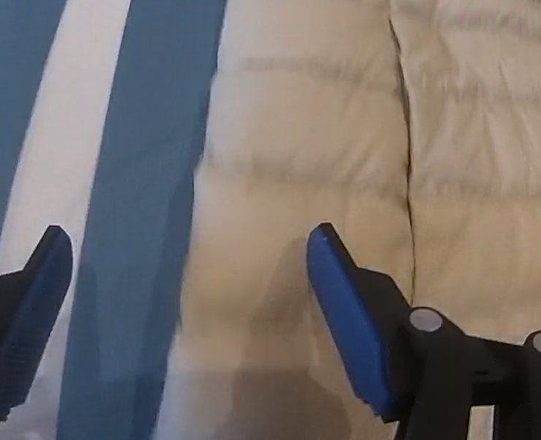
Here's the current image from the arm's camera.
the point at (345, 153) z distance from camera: 15 cm.
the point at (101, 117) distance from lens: 15 cm.
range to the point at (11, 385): 7 cm.
